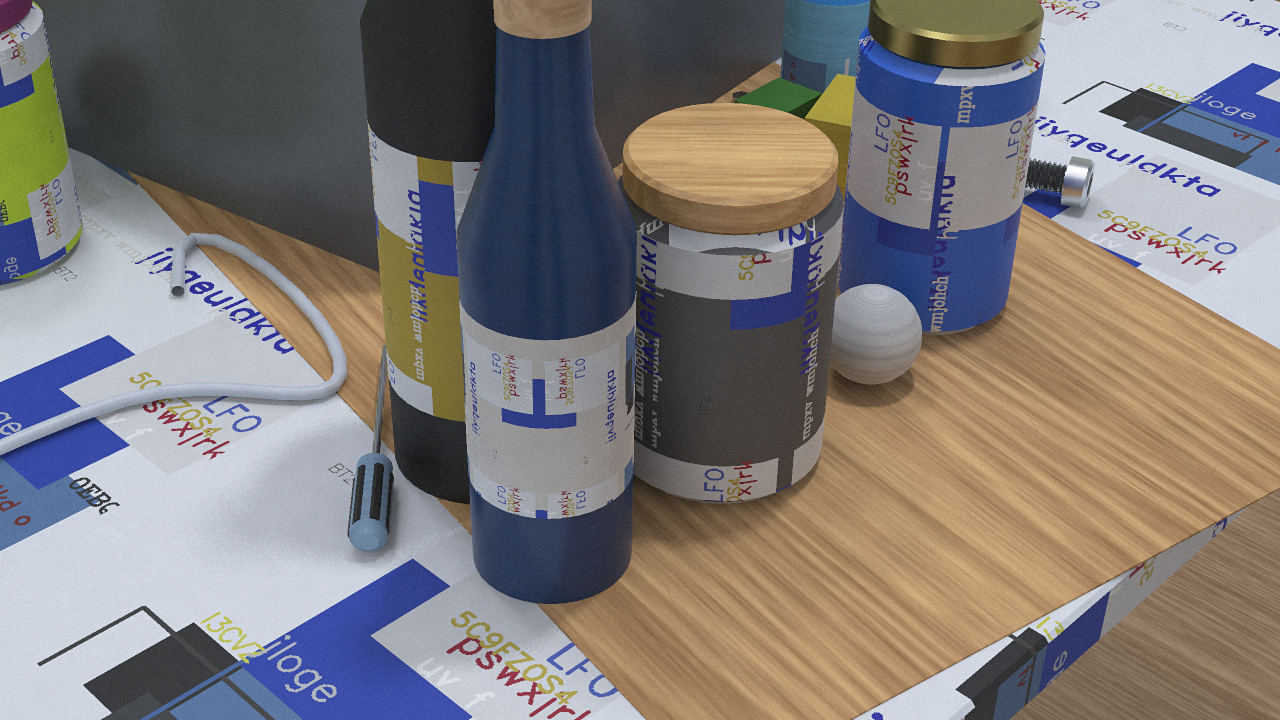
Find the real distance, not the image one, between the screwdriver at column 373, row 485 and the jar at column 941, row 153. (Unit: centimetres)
27.0
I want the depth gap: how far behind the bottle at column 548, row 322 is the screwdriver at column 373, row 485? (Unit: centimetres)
10.0
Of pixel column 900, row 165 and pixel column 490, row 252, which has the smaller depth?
pixel column 490, row 252
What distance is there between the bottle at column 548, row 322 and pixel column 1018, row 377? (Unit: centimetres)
27.3
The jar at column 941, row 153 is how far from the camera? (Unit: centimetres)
72.9
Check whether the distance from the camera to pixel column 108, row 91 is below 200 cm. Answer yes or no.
Yes.
